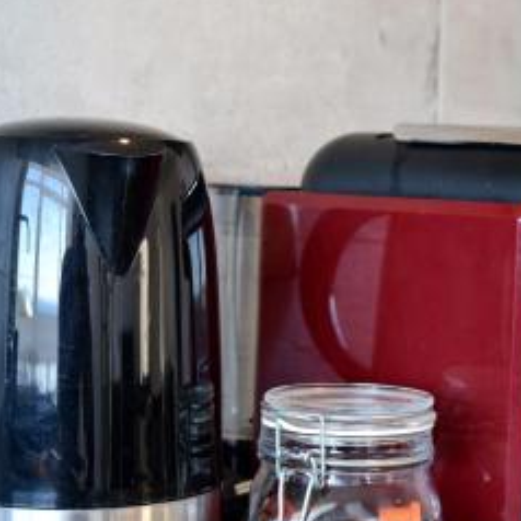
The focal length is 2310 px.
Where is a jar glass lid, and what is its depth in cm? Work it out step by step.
Pixel: (349, 410)
Opposite edges: (263, 408), (434, 414)
Apparent span = √((434 − 263)² + (414 − 408)²) = 171 px
Actual span ≈ 9.1 cm
Depth = focal length × actual span ÷ apparent span = 2310 × 9.1 ÷ 171 = 122.9 cm
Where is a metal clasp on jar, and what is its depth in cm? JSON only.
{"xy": [290, 471], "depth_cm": 121.6}
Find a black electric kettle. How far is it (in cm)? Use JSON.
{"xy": [75, 362], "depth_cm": 116.1}
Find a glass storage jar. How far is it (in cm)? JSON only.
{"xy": [344, 487], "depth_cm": 121.6}
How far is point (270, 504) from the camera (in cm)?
122.6
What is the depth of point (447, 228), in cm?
127.9
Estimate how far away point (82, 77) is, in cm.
138.5
